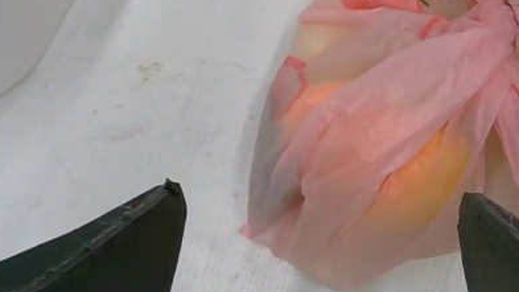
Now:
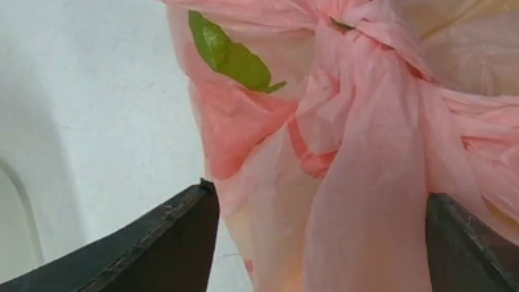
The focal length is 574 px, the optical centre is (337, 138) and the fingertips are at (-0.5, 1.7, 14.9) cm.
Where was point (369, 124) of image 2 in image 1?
[477, 41]
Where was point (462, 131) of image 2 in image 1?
[514, 82]
